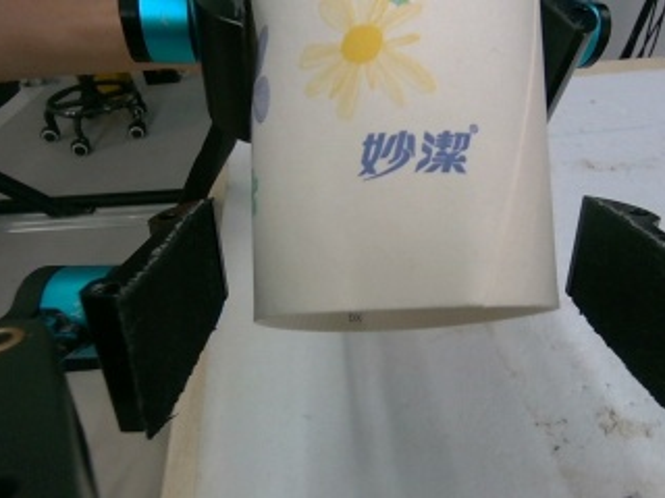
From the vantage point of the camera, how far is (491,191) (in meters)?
0.077

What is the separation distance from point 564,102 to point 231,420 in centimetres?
42.2

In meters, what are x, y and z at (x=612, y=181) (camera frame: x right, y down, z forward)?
(0.208, -0.050, 0.321)

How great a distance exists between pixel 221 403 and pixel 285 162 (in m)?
0.152

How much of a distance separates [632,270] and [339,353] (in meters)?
0.157

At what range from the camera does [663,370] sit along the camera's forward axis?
0.243 ft

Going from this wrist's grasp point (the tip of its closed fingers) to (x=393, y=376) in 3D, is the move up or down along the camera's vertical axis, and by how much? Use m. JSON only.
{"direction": "down", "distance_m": 0.053}

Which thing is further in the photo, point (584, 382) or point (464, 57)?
point (584, 382)

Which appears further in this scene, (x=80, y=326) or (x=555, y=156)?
(x=555, y=156)

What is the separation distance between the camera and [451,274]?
7.5cm

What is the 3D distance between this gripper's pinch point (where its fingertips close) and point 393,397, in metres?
0.108

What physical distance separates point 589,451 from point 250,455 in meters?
0.137

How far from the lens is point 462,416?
0.628 ft

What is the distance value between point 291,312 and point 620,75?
557 mm

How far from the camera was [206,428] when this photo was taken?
0.197 metres

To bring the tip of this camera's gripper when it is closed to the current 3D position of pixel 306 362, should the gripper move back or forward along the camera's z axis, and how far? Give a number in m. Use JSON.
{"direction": "forward", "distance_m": 0.107}

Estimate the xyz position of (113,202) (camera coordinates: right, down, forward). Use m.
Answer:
(-0.695, -0.149, 1.481)

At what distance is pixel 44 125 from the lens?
2.018 m

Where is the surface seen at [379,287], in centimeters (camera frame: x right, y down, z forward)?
(0.8, 0.7, 7.6)

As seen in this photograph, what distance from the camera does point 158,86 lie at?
2.323 m

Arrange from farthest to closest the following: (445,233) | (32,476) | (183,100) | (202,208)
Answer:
1. (183,100)
2. (202,208)
3. (445,233)
4. (32,476)

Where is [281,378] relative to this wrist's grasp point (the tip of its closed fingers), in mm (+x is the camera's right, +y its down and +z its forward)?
(-40, 54, 102)

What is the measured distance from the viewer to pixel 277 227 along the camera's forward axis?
3.46 inches

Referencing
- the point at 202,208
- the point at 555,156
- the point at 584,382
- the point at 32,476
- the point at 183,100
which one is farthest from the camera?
the point at 183,100

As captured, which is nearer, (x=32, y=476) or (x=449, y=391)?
(x=32, y=476)

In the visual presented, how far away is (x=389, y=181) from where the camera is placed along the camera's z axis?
7.7 centimetres

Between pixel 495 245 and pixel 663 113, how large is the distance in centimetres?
45.4
